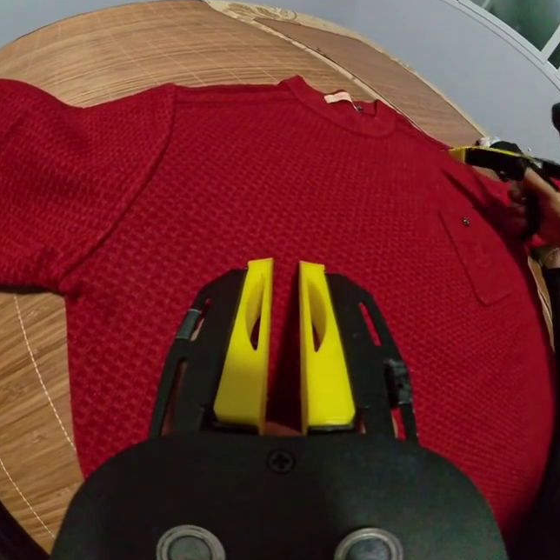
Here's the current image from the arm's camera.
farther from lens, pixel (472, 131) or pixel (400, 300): pixel (472, 131)
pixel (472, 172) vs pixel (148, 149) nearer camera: pixel (148, 149)
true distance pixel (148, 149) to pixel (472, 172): 54.7 cm
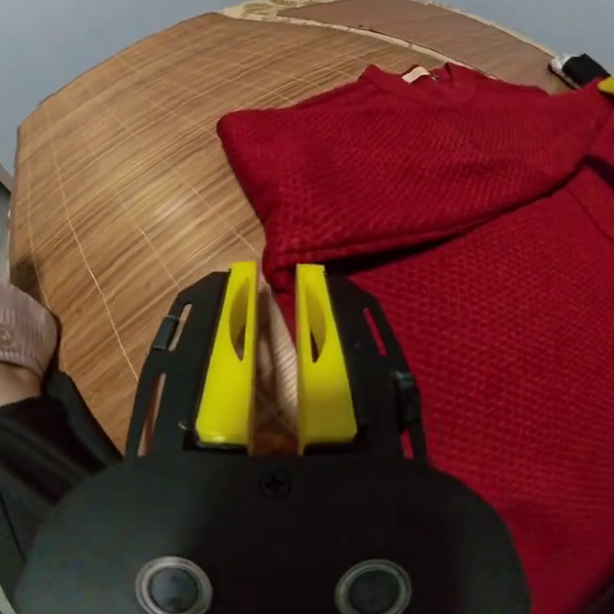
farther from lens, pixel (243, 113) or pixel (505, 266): pixel (243, 113)
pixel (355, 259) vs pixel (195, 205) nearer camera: pixel (355, 259)
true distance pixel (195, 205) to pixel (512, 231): 31.4 cm
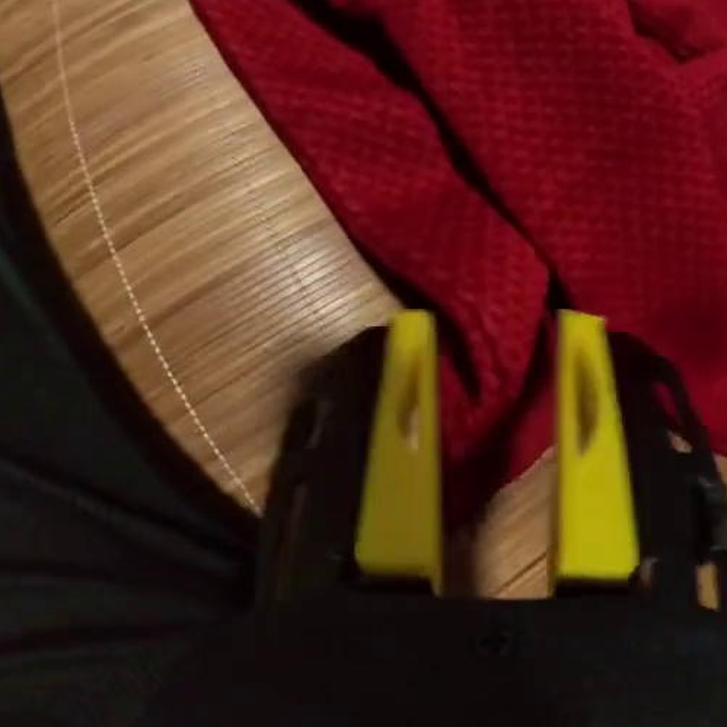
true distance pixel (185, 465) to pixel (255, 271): 9.9 cm
